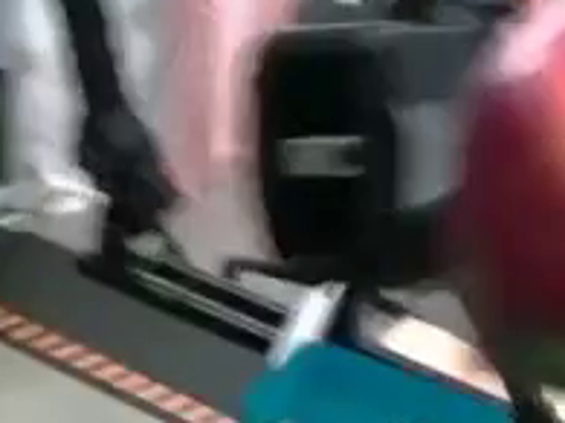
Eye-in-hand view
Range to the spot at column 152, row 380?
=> It's about 2393 mm away.
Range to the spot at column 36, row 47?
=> It's about 3028 mm away.
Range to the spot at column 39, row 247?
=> It's about 3006 mm away.
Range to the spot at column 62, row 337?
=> It's about 2517 mm away.
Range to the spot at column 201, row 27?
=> It's about 3538 mm away.
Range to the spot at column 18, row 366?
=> It's about 2346 mm away.
